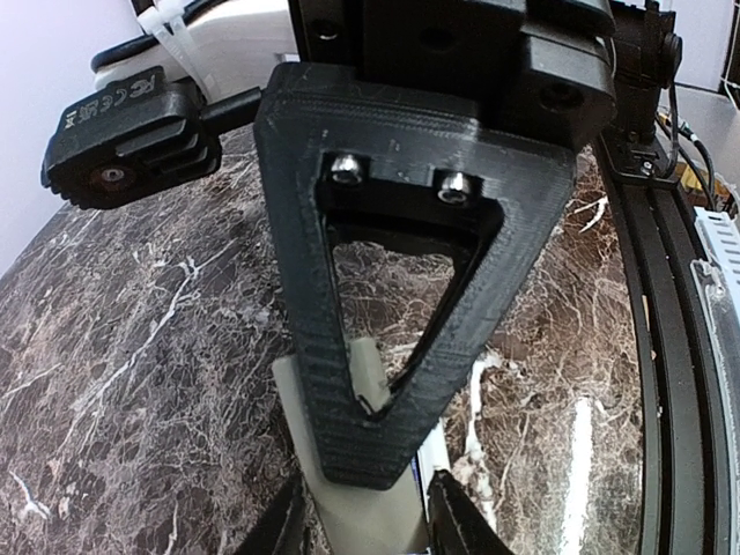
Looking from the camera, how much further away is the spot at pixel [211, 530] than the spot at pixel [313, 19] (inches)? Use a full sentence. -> With the spot at pixel [313, 19] set to zero depth, the spot at pixel [211, 530] sits at 4.3 inches.
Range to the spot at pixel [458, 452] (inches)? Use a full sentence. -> The picture puts the spot at pixel [458, 452] at a depth of 7.2 inches.
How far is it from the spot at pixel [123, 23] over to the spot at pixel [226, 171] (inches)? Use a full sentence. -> The spot at pixel [123, 23] and the spot at pixel [226, 171] sit about 19.2 inches from each other.
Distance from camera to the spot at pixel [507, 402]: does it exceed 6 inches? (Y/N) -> Y
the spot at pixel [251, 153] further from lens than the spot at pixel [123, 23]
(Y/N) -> N
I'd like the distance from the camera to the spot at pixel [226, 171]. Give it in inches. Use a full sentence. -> The camera is separated from the spot at pixel [226, 171] by 16.5 inches.
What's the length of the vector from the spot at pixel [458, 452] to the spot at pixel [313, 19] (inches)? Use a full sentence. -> The vector from the spot at pixel [458, 452] to the spot at pixel [313, 19] has a length of 7.5 inches.
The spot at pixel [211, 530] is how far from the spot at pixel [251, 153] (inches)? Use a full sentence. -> Between the spot at pixel [251, 153] and the spot at pixel [211, 530], the distance is 15.4 inches.
